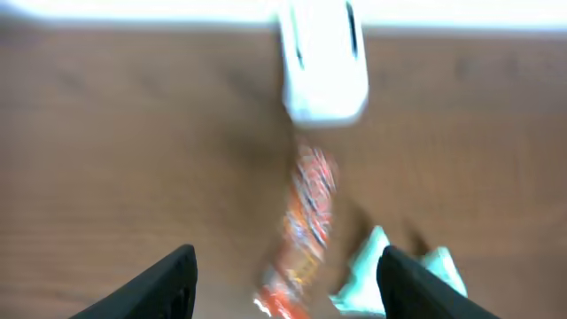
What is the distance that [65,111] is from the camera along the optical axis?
12.93 inches

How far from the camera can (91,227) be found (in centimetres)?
28.5

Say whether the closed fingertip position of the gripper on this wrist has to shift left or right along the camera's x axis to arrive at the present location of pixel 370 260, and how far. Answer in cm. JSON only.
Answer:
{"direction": "right", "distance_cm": 8.7}

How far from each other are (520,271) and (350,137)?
0.24 metres

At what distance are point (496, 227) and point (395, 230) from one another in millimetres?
130

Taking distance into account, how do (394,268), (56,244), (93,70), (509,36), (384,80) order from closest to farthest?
(394,268) → (56,244) → (93,70) → (384,80) → (509,36)

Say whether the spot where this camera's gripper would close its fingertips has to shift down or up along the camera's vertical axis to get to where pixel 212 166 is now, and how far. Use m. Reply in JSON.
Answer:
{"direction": "up", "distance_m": 0.027}

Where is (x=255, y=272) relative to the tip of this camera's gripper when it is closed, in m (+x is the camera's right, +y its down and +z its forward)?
(-0.028, 0.079, 0.193)

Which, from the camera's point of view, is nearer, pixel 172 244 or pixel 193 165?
pixel 172 244

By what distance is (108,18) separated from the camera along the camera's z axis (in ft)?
1.22

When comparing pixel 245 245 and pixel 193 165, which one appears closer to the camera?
pixel 245 245

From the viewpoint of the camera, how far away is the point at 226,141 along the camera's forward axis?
0.34 m

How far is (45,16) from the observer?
358mm

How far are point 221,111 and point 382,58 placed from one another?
0.812ft

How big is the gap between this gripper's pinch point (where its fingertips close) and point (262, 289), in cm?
21.0

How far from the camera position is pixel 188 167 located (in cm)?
32.1

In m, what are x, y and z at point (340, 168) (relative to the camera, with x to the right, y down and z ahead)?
(0.067, 0.010, 0.344)

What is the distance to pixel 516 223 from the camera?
34.6cm

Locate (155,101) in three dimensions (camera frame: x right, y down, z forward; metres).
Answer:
(-0.157, -0.071, 0.347)

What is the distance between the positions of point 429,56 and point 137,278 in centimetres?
48.4

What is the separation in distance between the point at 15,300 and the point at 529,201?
565 mm

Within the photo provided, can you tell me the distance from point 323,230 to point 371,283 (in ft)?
0.23

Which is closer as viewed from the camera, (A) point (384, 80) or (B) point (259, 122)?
(B) point (259, 122)

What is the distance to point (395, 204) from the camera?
336mm

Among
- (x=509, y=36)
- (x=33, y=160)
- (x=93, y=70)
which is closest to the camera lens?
(x=33, y=160)

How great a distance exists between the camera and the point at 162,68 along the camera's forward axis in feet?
1.20

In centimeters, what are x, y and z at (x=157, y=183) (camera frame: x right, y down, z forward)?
(-13.8, 2.6, 31.0)
